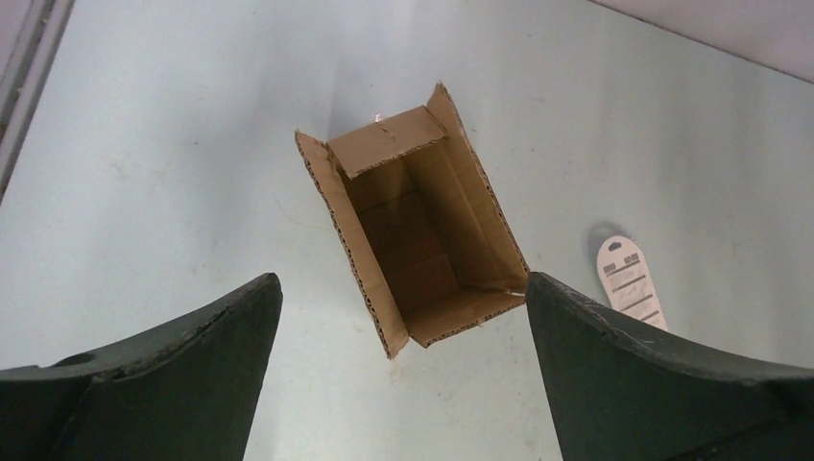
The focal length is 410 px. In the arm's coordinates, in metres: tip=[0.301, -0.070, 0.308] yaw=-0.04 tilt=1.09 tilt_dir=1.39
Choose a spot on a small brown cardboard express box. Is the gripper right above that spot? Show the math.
Small brown cardboard express box: pixel (439, 266)
Spot straight below the gripper: (336, 299)
Gap right in the image ~ 0.113 m
Gap up in the image ~ 0.037 m
Image right, in the arm's axes = (cos(yaw), sin(yaw)) = (cos(-0.04), sin(-0.04)) = (0.999, -0.040)
Image up, in the arm's axes = (-sin(yaw), cos(yaw)) = (0.040, 0.999)
Move = gap right * image right + gap up * image up = 0.113 * (0.999, -0.040) + 0.037 * (0.040, 0.999) = (0.114, 0.032) m
Target = tip + move = (0.301, -0.070) + (0.114, 0.032) = (0.415, -0.038) m
Length of the move = sqrt(0.114**2 + 0.032**2) = 0.118 m
Lined up (within 0.02 m)? 0.118 >= 0.02, so no
